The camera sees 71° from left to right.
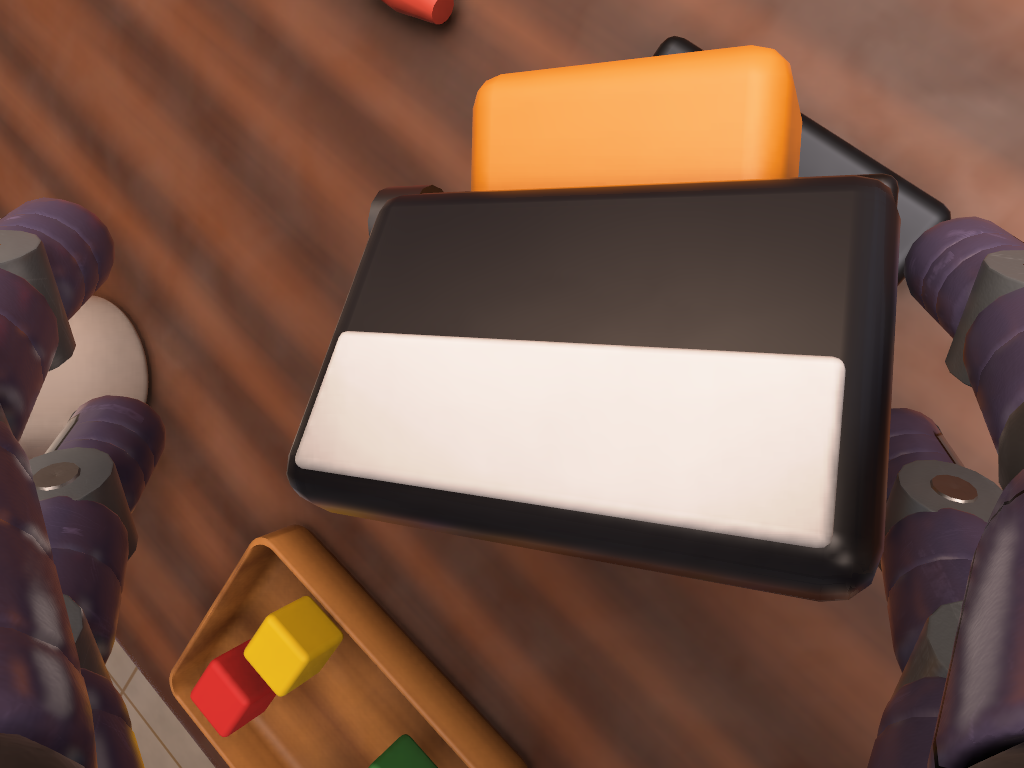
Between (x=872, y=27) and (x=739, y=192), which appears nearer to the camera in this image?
(x=739, y=192)

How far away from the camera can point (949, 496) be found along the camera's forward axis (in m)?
0.133

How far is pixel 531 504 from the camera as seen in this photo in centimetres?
12.0

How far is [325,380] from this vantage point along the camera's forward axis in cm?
14.4

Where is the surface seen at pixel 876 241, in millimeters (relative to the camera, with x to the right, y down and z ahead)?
(60, -24, 119)

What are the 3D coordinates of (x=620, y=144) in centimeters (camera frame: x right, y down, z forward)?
(2.2, -4.9, 14.8)

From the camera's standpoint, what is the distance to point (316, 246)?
329 millimetres

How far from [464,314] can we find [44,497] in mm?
83

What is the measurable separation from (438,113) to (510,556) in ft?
0.612

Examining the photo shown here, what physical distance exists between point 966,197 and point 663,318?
15.7 cm

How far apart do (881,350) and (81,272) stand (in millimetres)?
136

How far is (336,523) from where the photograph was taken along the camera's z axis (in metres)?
0.338

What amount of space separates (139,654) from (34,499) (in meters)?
0.395

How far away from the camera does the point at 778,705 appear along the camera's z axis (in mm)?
260

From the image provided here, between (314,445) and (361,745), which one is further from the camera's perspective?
(361,745)

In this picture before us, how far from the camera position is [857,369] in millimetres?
110

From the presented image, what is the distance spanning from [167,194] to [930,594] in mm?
372

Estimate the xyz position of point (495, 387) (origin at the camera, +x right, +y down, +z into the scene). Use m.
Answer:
(-0.003, 0.001, 0.129)

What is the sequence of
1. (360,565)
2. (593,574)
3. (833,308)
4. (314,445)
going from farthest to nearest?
(360,565) → (593,574) → (314,445) → (833,308)

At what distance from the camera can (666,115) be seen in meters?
0.143

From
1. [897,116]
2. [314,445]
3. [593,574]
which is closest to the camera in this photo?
[314,445]

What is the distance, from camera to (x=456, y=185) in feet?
0.971

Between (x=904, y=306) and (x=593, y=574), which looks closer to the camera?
(x=904, y=306)
